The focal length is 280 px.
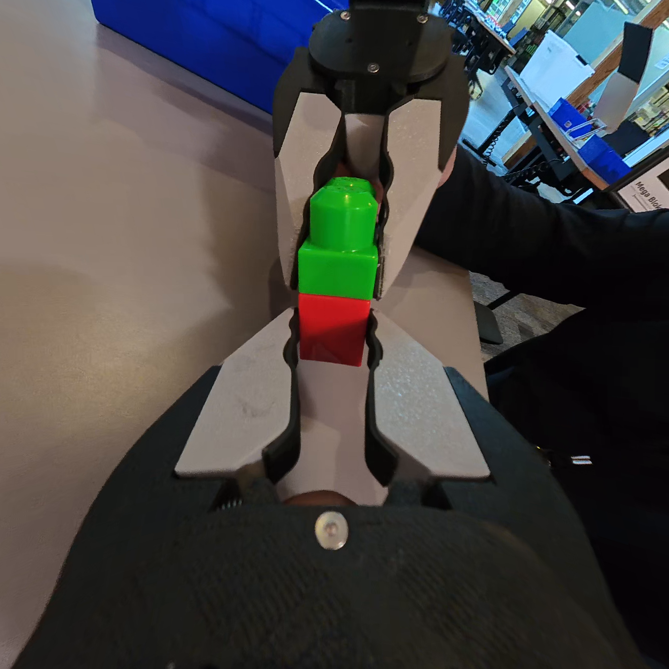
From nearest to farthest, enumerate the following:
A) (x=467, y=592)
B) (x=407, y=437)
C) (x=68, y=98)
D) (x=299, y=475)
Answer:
(x=467, y=592), (x=407, y=437), (x=299, y=475), (x=68, y=98)

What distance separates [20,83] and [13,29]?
6.7 cm

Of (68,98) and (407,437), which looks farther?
(68,98)

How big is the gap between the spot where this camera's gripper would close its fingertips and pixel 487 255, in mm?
257

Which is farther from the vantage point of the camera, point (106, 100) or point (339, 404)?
point (106, 100)

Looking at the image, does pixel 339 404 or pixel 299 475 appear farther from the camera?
pixel 339 404

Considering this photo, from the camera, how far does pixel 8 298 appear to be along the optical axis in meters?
0.134

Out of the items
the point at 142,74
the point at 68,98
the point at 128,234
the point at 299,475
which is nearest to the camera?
the point at 299,475

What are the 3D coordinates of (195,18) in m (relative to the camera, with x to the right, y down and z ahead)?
(-0.123, -0.279, 0.248)

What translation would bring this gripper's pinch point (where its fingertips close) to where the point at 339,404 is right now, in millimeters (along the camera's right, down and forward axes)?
(3, 60, 33)

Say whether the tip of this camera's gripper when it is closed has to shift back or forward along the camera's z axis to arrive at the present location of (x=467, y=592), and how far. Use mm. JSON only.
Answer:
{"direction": "back", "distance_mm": 110}

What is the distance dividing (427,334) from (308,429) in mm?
147

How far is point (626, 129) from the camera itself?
2782 mm

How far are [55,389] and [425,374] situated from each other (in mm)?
159

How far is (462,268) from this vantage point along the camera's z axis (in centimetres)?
34.4

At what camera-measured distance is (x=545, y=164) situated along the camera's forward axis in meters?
1.922

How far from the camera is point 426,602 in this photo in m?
0.042

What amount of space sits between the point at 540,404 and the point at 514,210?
231 millimetres

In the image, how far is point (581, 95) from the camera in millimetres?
2931

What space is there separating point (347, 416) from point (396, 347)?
9.6 cm

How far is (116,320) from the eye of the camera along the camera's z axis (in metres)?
0.150

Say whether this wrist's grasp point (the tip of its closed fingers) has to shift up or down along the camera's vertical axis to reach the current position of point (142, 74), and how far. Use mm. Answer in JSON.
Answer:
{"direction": "up", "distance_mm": 220}

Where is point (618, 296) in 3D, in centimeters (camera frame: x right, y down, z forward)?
(32.6, -4.3, 32.2)

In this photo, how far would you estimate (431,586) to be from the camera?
0.043 m

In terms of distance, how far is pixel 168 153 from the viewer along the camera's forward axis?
0.728 ft

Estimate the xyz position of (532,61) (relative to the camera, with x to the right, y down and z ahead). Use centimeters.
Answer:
(188.6, -260.0, 267.7)

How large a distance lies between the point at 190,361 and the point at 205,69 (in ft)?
1.016
